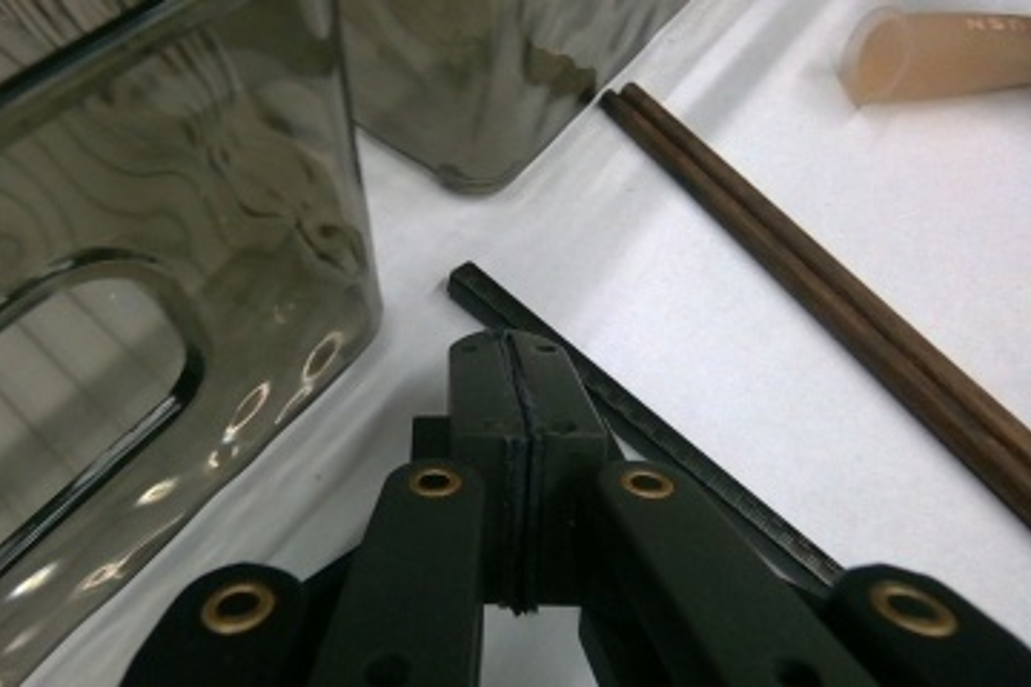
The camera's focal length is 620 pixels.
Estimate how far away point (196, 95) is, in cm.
5.3
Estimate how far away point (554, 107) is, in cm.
13.5
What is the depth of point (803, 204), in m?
0.14
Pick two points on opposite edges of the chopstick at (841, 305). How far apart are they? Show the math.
Actual size ≈ 1.2 cm
Edge pixels: (822, 326), (862, 285)
Size in the image = √((862 - 822)² + (326 - 285)²) = 57 px
